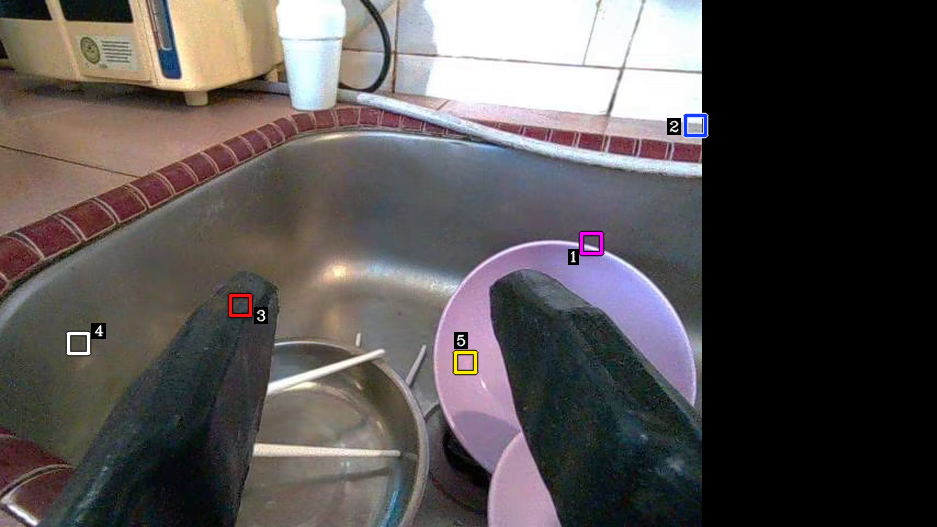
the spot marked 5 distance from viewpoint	268 millimetres.
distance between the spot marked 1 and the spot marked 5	146 millimetres.
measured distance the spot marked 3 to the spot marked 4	160 millimetres.
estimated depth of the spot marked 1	328 millimetres.
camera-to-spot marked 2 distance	348 millimetres.
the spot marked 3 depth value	79 millimetres.
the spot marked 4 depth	197 millimetres.
